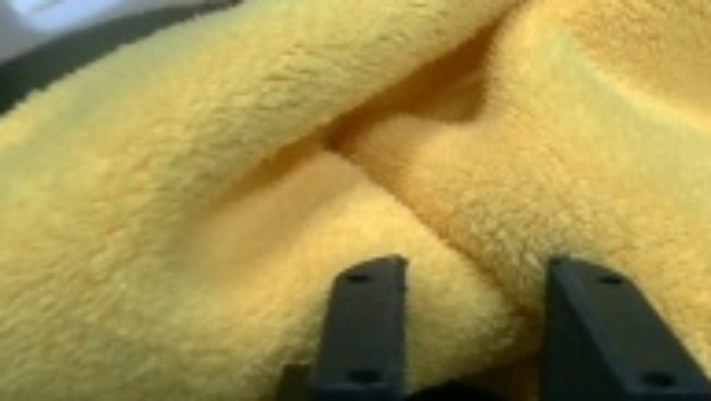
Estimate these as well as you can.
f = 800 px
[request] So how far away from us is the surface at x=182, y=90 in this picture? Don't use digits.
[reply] Nine centimetres
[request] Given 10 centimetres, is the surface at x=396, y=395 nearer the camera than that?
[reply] Yes
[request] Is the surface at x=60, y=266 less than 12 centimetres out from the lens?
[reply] Yes
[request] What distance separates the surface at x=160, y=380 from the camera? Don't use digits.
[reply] Nine centimetres
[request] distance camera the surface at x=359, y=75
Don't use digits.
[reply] Ten centimetres
